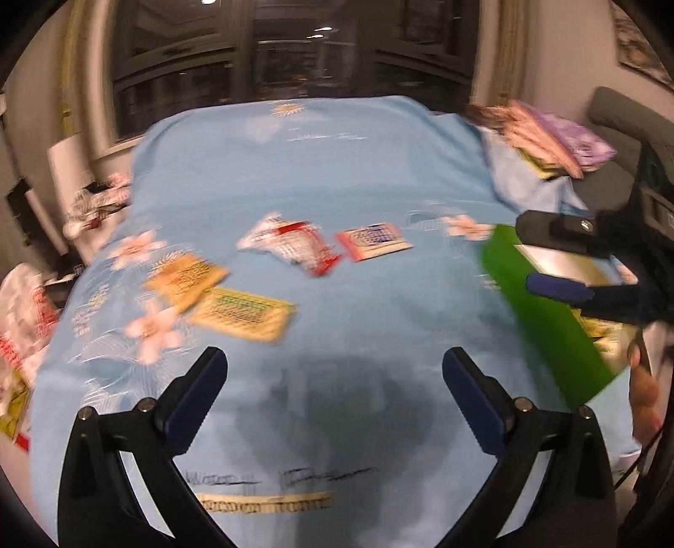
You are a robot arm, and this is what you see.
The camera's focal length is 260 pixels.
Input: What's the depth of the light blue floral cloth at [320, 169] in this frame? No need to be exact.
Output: 52 cm.
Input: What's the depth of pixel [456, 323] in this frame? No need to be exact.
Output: 27 cm.
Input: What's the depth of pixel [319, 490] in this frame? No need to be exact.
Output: 14 cm.
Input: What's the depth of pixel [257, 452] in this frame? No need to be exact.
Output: 16 cm.
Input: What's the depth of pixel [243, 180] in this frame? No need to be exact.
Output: 49 cm.
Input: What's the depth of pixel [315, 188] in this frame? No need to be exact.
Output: 52 cm.
